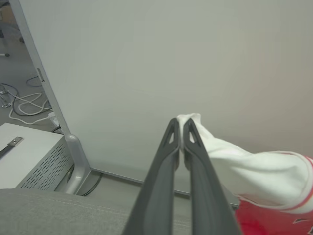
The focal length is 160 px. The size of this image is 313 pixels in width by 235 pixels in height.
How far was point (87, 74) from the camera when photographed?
346 mm

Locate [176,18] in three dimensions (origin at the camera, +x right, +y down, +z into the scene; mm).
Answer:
(29, -148, 229)

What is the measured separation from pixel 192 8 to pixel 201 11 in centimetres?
1.3

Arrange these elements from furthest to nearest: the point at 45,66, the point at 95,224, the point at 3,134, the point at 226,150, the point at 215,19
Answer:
1. the point at 3,134
2. the point at 45,66
3. the point at 95,224
4. the point at 215,19
5. the point at 226,150

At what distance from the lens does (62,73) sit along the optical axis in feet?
1.206

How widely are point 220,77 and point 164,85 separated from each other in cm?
10.2

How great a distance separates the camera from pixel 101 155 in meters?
0.513

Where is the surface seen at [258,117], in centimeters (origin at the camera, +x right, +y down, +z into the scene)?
(19.2, 0.0, 27.8)

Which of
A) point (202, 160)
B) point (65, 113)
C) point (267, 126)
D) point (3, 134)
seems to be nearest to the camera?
point (202, 160)

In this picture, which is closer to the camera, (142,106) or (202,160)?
(202,160)

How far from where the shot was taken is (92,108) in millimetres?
403

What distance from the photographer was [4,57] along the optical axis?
156.6 centimetres

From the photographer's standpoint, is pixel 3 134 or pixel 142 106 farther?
pixel 3 134

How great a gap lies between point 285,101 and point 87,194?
0.588 meters

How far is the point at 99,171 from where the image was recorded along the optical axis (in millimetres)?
572

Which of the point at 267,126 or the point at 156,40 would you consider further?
the point at 267,126

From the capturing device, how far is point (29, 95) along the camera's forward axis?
1.094 meters

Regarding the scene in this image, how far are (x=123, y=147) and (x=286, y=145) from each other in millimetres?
388

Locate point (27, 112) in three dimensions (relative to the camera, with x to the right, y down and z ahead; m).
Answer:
(-0.726, -0.029, 0.959)

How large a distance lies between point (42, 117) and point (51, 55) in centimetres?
72.6

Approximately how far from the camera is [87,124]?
1.463 feet

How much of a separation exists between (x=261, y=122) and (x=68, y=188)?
23.64 inches

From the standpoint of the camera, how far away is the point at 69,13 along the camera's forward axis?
0.278 metres
